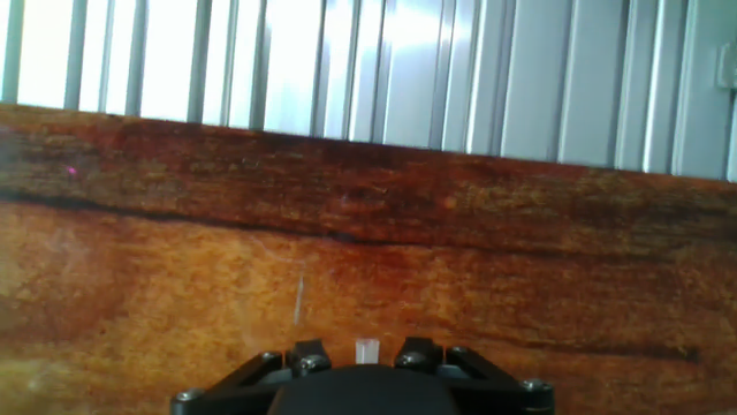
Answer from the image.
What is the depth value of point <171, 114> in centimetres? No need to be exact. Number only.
34

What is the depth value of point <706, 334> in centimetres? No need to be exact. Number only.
35

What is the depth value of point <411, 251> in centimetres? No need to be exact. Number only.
35

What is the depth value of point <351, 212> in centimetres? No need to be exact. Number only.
35

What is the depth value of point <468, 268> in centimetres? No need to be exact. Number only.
35

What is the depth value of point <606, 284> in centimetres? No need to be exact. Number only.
35

